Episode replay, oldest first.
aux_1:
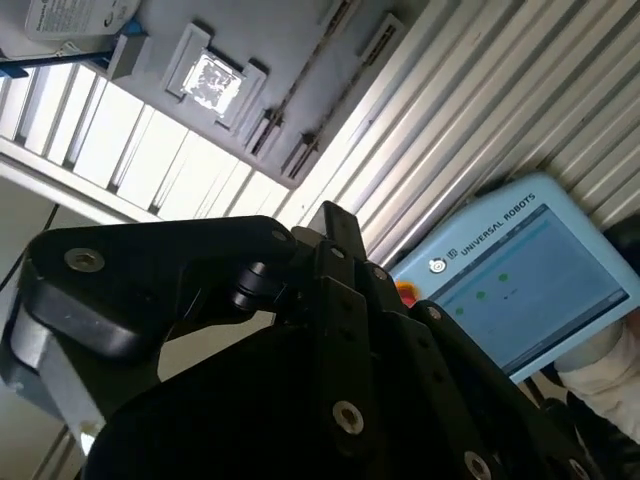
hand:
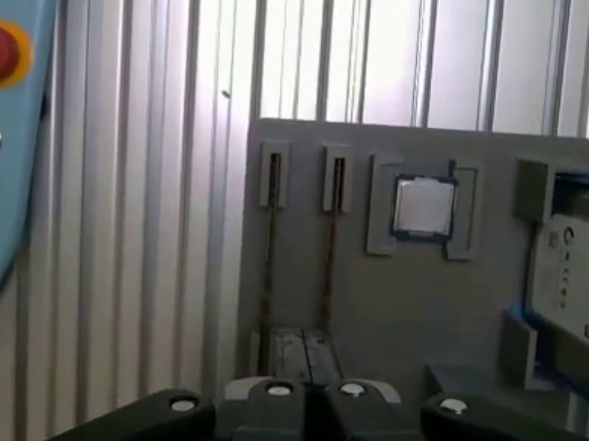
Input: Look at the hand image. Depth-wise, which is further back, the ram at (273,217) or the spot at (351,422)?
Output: ram at (273,217)
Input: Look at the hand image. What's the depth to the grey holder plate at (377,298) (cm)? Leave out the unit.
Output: 36.6
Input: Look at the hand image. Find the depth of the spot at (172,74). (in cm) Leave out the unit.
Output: 34.8
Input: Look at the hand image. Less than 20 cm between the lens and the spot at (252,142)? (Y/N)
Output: N
